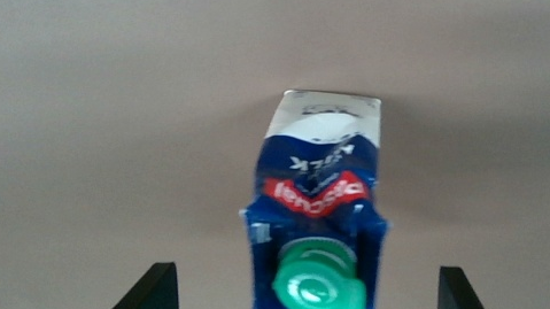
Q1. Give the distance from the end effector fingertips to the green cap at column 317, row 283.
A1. 4 mm

